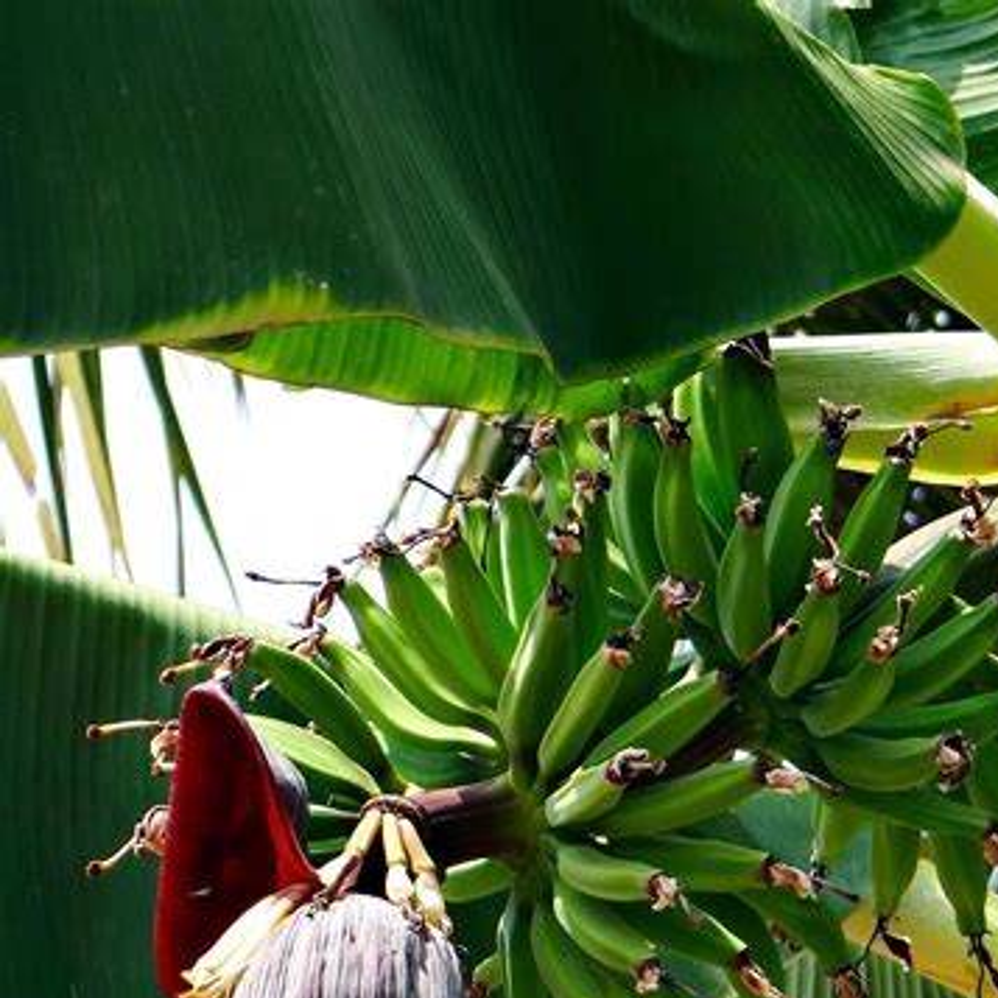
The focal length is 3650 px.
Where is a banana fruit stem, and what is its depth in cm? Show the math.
Location: (473, 823)
Opposite edges: (423, 820), (529, 826)
Apparent size = sqrt((529 - 423)^2 + (826 - 820)^2) = 106 px
True size: about 4.6 cm
Depth = focal length * true size / apparent size = 3650 * 4.6 / 106 = 158.4 cm
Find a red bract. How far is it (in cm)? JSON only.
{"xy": [219, 834], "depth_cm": 141.8}
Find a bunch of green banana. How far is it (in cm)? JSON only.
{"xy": [714, 705], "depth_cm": 163.9}
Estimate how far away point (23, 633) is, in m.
1.897
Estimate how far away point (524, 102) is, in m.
1.621
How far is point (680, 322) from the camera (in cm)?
157.8
